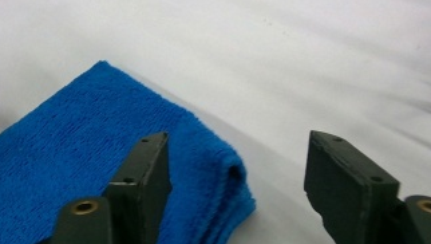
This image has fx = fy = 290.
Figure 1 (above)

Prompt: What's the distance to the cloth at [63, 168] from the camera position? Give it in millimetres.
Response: 167 millimetres.

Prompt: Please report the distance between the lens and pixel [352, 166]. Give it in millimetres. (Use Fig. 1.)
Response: 76 millimetres.

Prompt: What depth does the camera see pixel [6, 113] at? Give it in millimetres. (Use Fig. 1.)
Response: 215 millimetres.

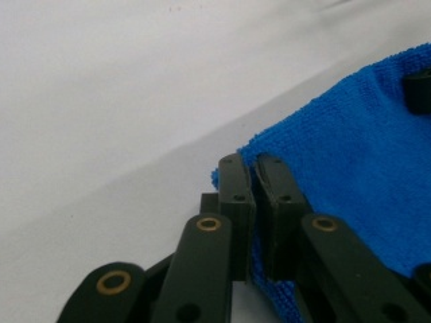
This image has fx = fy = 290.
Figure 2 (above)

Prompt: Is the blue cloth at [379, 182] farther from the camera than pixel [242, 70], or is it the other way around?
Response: Pixel [242, 70].

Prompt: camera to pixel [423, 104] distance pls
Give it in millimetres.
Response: 142 millimetres.

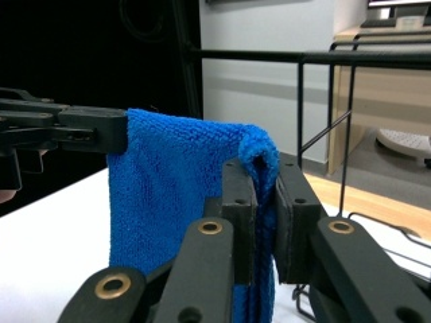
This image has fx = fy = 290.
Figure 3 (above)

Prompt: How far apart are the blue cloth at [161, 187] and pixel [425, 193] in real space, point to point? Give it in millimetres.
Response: 1614 millimetres.

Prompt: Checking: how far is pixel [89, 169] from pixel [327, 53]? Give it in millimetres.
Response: 1298 millimetres.

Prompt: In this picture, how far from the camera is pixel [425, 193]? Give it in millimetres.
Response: 1379 millimetres.

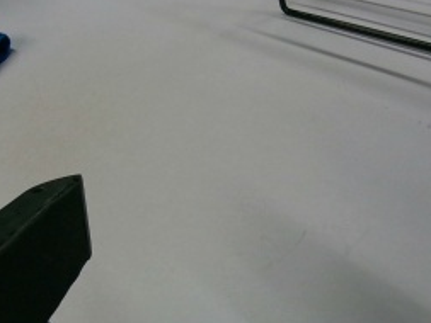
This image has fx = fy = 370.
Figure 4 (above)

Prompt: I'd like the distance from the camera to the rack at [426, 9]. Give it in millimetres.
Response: 221 millimetres.

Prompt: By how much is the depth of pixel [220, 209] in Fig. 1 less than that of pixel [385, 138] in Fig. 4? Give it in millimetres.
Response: 49 millimetres.

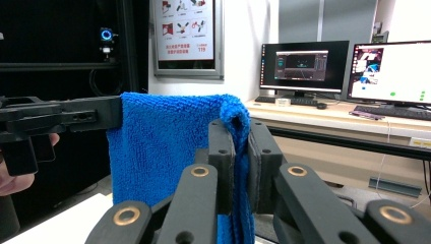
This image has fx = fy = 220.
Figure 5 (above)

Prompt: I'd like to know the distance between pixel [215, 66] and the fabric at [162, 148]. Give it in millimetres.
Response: 1416 millimetres.

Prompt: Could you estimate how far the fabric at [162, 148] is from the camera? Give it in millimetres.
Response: 165 millimetres.

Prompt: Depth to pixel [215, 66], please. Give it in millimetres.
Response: 1524 millimetres.

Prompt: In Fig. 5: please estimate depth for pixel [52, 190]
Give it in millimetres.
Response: 1452 millimetres.

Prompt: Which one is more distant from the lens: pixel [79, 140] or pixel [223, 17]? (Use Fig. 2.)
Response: Pixel [223, 17].

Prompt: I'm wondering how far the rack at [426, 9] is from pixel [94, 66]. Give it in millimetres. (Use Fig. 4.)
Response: 226 millimetres.

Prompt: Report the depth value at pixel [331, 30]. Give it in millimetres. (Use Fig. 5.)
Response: 1665 millimetres.

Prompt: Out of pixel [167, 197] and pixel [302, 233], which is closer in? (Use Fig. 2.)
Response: Pixel [302, 233].

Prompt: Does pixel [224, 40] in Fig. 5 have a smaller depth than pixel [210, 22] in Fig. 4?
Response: No.

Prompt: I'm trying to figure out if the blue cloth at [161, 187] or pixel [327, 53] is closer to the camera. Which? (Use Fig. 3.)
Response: The blue cloth at [161, 187].

